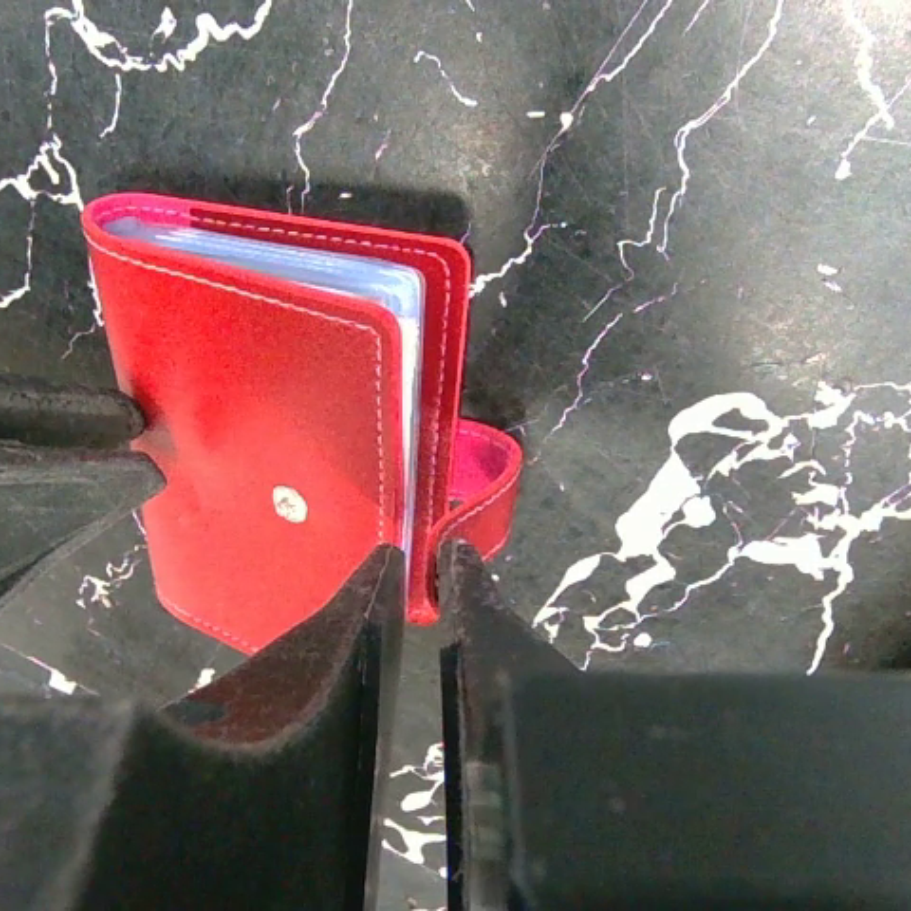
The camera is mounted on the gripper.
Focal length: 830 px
left or right the wallet at (x=283, y=317) - left
gripper advance to level with the wallet at (x=283, y=317) - 3.0 centimeters
